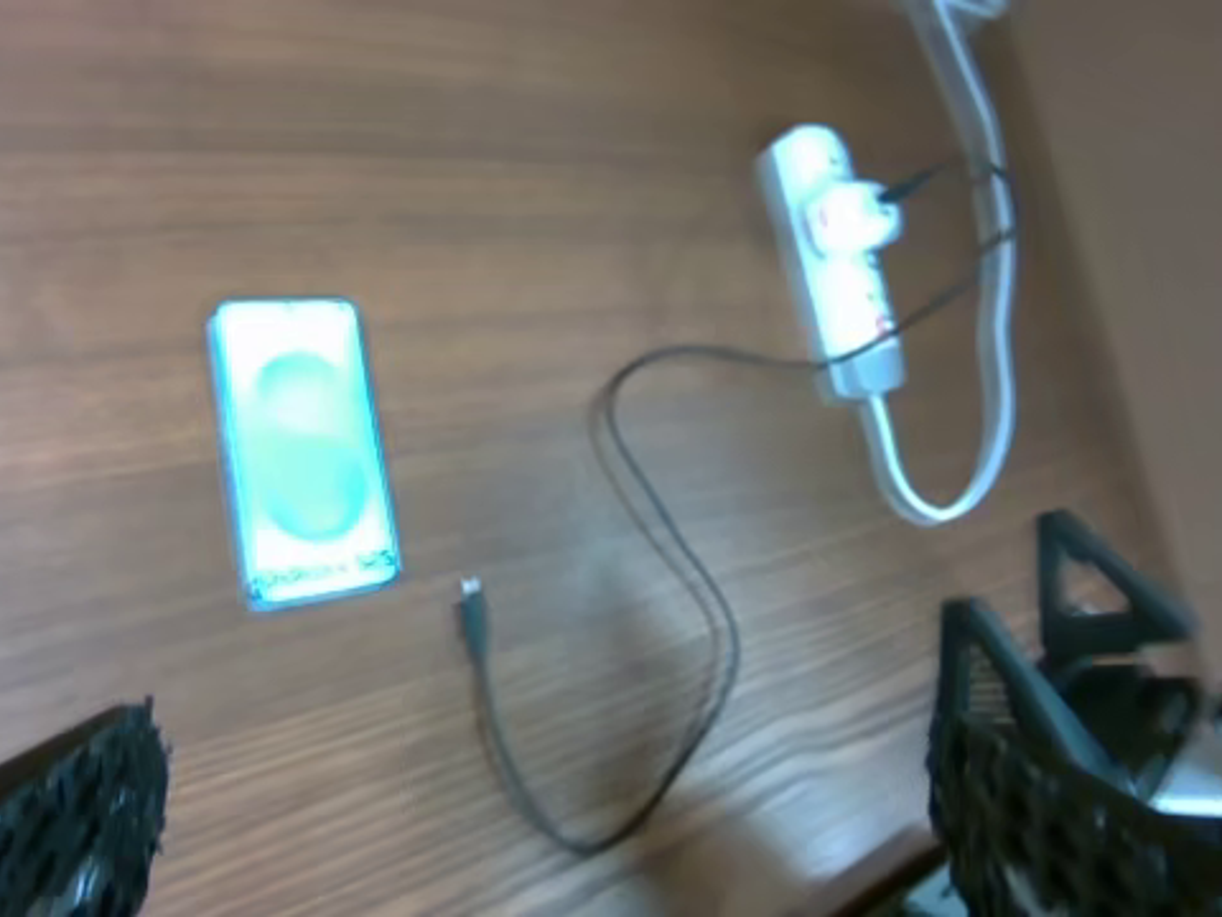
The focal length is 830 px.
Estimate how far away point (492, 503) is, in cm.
45.2
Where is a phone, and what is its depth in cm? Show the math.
Pixel: (299, 431)
Edges: (277, 298), (324, 598)
Size in the image = sqrt((324 - 277)^2 + (598 - 298)^2) = 304 px
Actual size ≈ 14.8 cm
Distance from the camera = focal length * actual size / size in the image = 830 * 14.8 / 304 = 40.4 cm
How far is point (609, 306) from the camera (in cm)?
52.1
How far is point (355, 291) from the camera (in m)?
0.436
